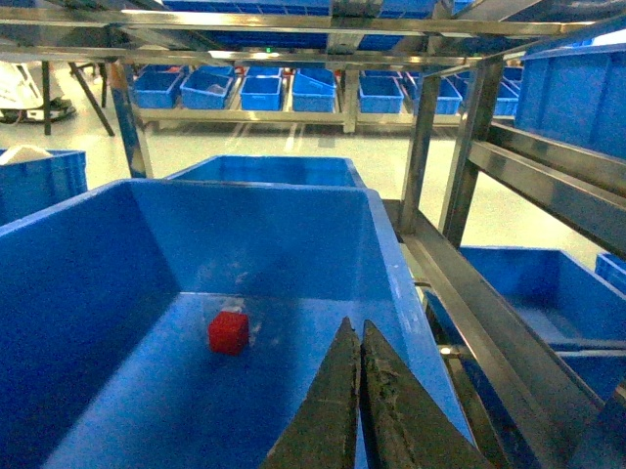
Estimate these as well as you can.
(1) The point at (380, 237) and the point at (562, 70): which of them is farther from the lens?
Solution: the point at (562, 70)
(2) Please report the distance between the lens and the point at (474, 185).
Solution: 0.91 meters
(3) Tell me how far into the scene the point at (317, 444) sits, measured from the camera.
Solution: 0.06 meters
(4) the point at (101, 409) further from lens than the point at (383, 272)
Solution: yes
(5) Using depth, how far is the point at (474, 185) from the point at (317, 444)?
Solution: 0.94 meters
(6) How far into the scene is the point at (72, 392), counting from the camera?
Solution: 0.39 meters
